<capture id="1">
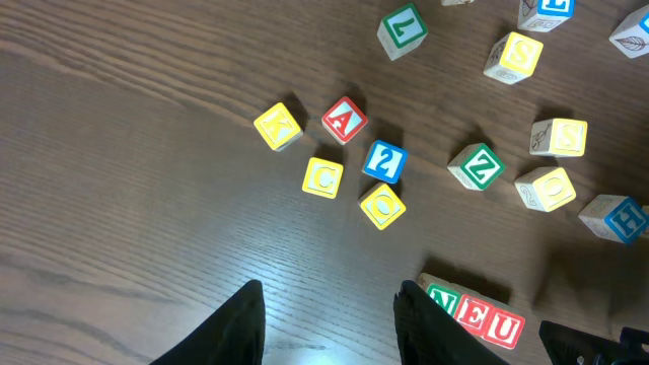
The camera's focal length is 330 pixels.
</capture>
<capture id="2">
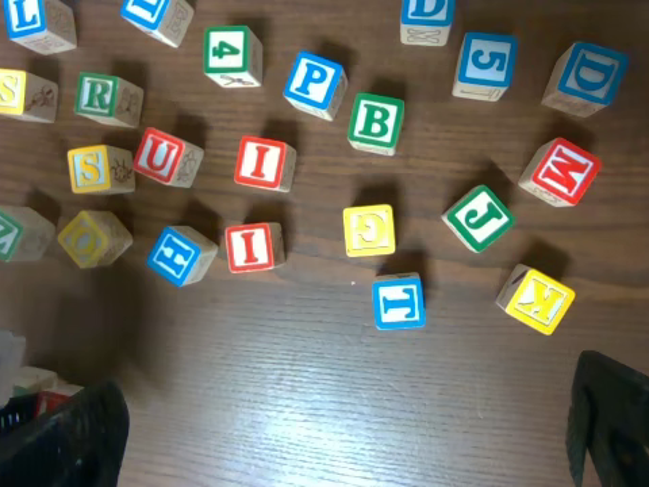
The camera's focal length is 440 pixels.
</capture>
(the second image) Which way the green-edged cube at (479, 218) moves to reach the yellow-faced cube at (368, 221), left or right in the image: left.
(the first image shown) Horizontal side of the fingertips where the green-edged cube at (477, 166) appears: right
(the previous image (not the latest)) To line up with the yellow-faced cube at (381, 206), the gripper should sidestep right.
